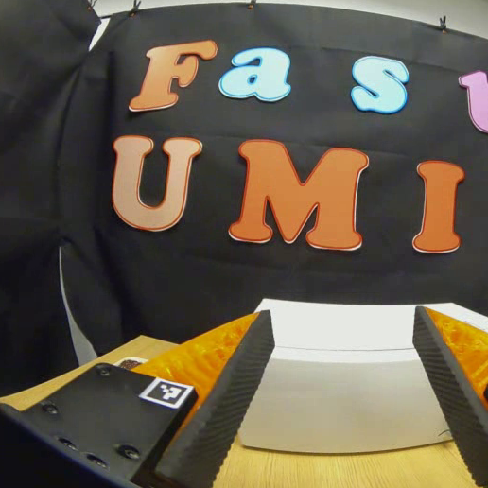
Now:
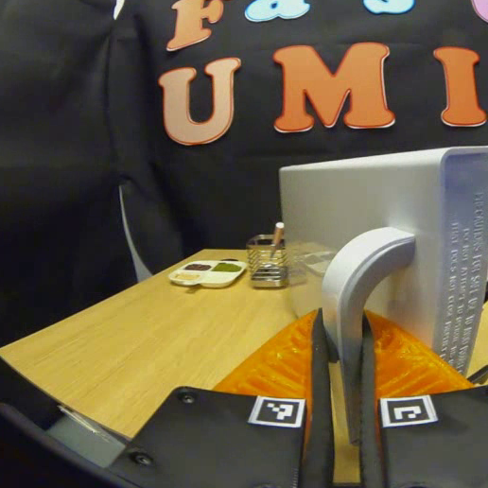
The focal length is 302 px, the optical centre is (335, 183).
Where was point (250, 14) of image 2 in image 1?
[224, 85]
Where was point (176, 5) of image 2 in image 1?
[151, 52]
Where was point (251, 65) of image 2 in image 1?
[213, 152]
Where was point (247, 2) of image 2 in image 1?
[224, 68]
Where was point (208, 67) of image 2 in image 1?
[167, 144]
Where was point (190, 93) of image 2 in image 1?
[144, 169]
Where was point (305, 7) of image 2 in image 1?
[285, 88]
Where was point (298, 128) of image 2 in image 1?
[254, 238]
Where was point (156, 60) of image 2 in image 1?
[117, 115]
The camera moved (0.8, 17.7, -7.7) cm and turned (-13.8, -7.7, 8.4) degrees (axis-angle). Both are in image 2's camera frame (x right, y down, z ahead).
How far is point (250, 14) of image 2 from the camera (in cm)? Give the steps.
Match in image 1: (224, 85)
Lens distortion: too large to triangulate
Depth by eye ≈ 87.3 cm
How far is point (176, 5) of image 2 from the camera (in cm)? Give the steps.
Match in image 1: (151, 52)
Lens distortion: too large to triangulate
Depth by eye ≈ 85.1 cm
